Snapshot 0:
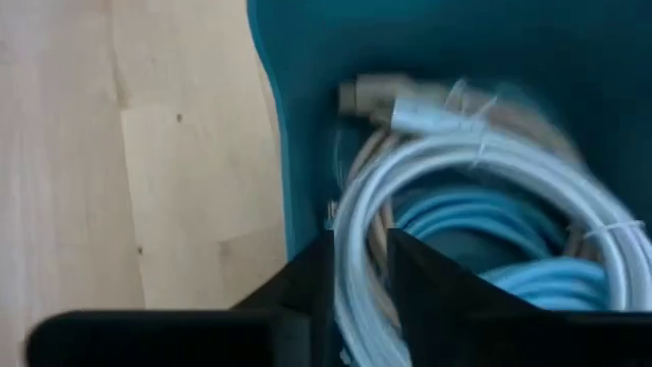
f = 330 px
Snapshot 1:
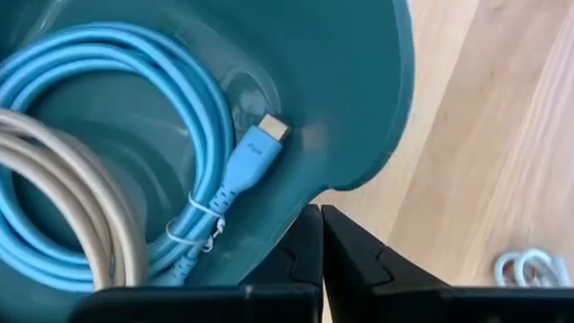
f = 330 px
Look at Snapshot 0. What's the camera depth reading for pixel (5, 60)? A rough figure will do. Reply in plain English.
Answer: Roughly 21 cm from the viewpoint.
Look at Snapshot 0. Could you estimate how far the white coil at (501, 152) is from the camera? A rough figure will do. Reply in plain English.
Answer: Estimated at 15 cm.
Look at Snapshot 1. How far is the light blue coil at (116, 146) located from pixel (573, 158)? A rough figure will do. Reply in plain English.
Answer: 26 cm
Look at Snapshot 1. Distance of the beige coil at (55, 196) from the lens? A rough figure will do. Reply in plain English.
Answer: The depth is 15 cm.
